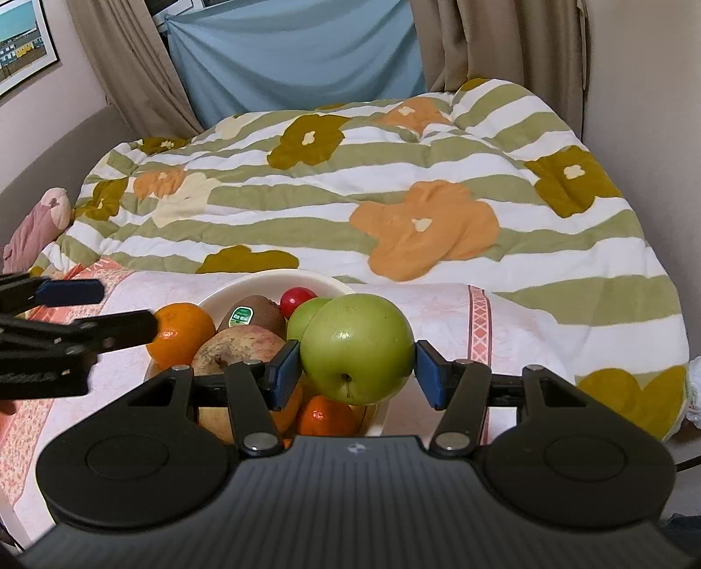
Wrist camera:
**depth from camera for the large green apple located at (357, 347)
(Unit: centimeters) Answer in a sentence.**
Seen from the camera, the large green apple located at (357, 347) lies at a depth of 12.1 cm.

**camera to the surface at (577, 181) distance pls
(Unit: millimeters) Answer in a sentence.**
The range from the camera to the surface at (577, 181) is 546 mm.

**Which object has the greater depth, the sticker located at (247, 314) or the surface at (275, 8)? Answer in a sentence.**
Of the sticker located at (247, 314) and the surface at (275, 8), the more distant from the viewpoint is the surface at (275, 8).

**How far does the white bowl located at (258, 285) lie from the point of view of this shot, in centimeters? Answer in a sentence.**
In camera coordinates, the white bowl located at (258, 285) has a depth of 27.4 cm.

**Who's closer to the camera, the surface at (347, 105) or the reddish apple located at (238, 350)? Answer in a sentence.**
Of the surface at (347, 105) and the reddish apple located at (238, 350), the lower depth value goes to the reddish apple located at (238, 350).

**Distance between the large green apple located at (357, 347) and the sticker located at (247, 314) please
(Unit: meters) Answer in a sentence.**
Taking depth into account, the large green apple located at (357, 347) and the sticker located at (247, 314) are 0.138 m apart.

